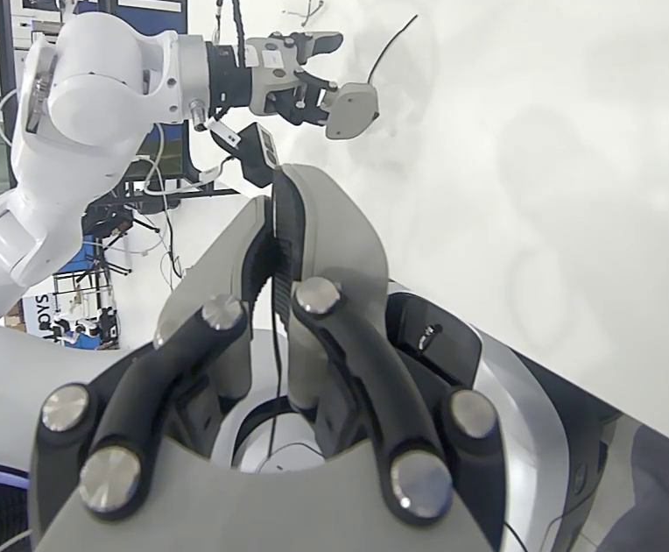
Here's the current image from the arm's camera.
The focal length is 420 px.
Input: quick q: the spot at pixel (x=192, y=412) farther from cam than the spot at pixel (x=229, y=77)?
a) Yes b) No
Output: b
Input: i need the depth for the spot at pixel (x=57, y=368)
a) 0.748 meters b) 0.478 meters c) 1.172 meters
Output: b
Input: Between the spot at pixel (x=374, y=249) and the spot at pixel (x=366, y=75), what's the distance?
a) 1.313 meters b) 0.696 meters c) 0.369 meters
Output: c
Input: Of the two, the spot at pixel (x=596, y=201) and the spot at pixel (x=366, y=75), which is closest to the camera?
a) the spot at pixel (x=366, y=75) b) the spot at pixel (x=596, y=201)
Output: b
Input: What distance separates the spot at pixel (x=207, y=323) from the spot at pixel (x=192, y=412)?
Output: 0.016 meters
